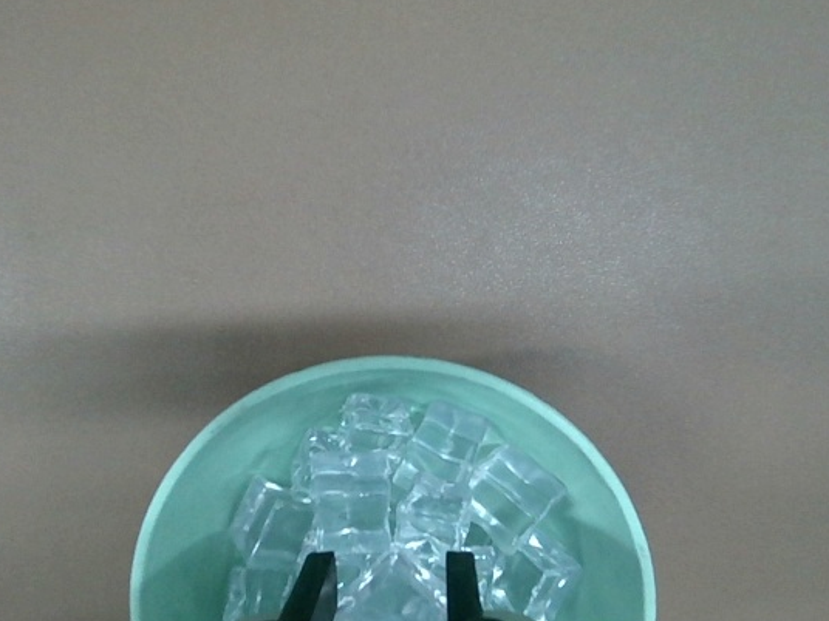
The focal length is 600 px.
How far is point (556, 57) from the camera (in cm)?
18.5
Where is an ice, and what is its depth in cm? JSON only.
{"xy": [512, 493], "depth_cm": 17.6}
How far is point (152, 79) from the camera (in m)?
0.188
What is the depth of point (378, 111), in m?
0.188
